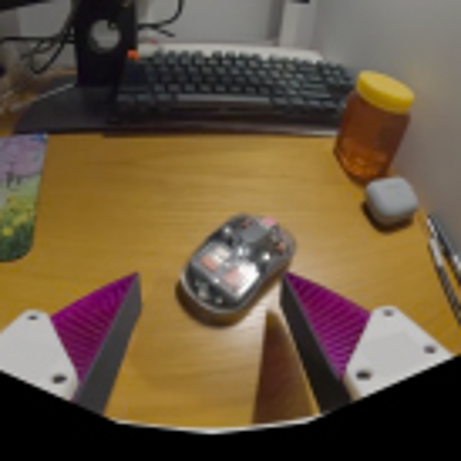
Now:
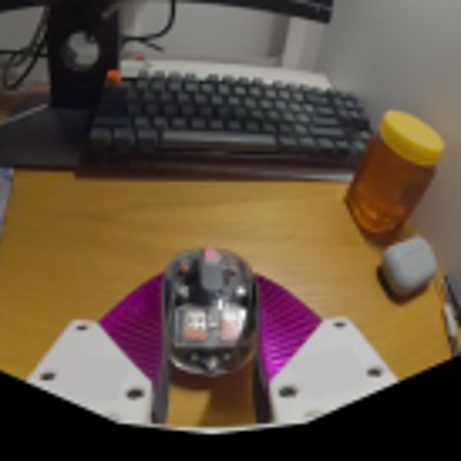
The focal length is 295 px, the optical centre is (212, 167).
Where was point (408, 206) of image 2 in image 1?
[389, 154]
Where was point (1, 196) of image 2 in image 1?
[38, 154]
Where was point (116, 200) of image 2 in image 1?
[139, 151]
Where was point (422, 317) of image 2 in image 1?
[407, 247]
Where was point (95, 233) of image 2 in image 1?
[123, 175]
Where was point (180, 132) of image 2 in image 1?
[190, 95]
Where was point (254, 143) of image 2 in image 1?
[251, 102]
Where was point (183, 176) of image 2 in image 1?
[194, 133]
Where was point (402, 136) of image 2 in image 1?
[372, 87]
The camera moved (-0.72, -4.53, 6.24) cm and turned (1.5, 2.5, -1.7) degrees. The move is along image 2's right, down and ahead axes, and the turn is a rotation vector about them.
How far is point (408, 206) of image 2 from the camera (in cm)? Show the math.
Same point in image 1: (389, 154)
Lens distortion: too large to triangulate
Depth ≈ 25.1 cm
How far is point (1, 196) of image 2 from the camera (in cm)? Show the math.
Same point in image 1: (38, 154)
Lens distortion: too large to triangulate
Depth ≈ 25.1 cm
